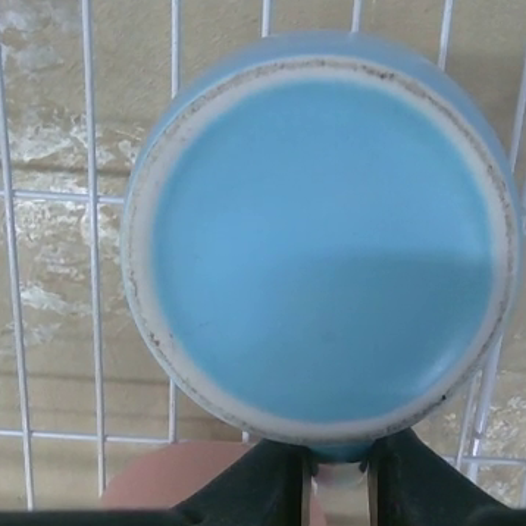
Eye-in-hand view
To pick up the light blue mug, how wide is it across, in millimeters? 60 millimetres.
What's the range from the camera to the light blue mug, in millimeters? 85 millimetres.
